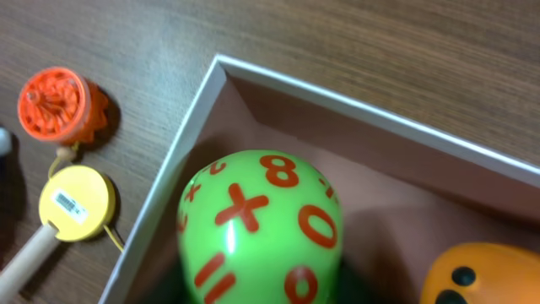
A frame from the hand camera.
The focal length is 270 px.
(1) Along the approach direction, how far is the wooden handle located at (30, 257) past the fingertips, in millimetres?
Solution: ~59 millimetres.
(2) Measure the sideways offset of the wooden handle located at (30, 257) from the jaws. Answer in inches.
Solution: Left: 6.1 inches.
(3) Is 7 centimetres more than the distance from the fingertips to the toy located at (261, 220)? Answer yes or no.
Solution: Yes.
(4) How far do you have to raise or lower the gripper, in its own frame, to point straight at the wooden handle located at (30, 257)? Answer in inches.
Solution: Down: 2.6 inches.
